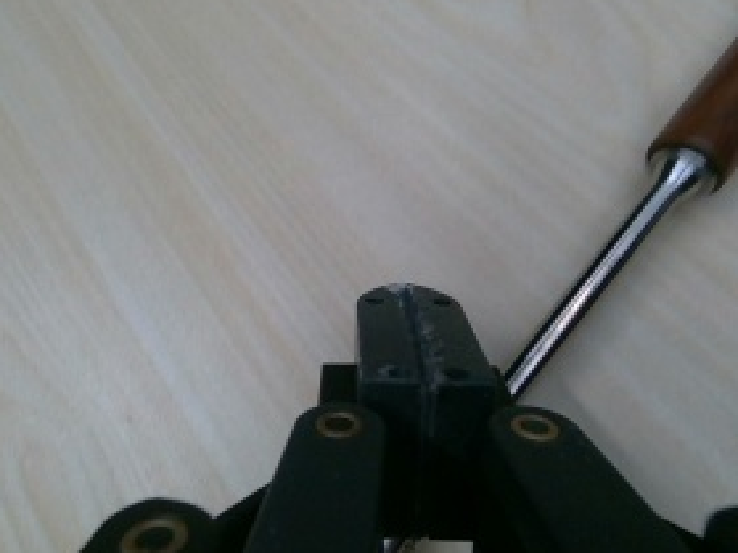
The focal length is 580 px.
<question>Give me the range from the camera to pixel (x=509, y=157). [metres] Tell me briefly.</question>
<answer>It's roughly 0.145 m from the lens.</answer>
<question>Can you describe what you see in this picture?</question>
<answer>My closed black gripper is over a pale wood-grain surface, with a tool that has a shiny metal shaft and a brown handle lying to the right and running behind the gripper.</answer>
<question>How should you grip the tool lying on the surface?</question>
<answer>I should open my jaws, line them up across the handle, and close them firmly enough that it doesn't roll or slip.</answer>
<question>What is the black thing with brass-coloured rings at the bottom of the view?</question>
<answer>That's my own gripper, with its jaws closed together.</answer>
<question>Give the depth of pixel (x=242, y=141) relative to the camera. [metres] Tell me briefly.</question>
<answer>About 0.156 m.</answer>
